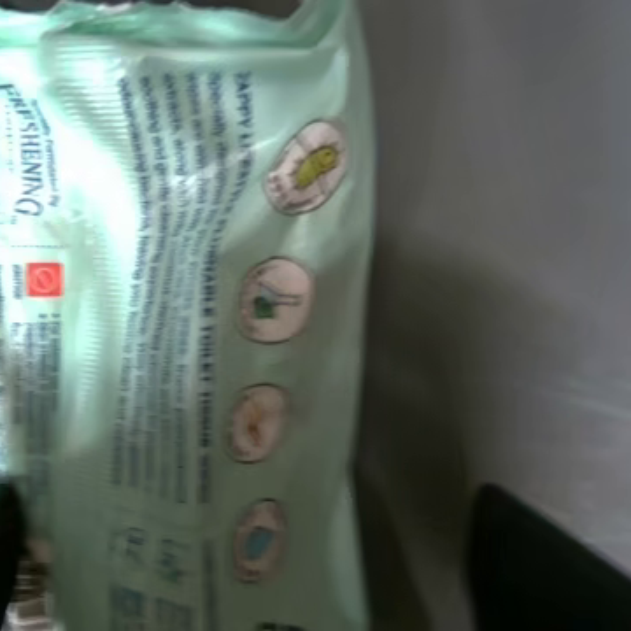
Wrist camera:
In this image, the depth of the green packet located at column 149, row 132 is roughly 2.8 inches.
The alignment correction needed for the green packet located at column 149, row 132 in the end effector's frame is 0.4 inches left and 2.4 inches up.
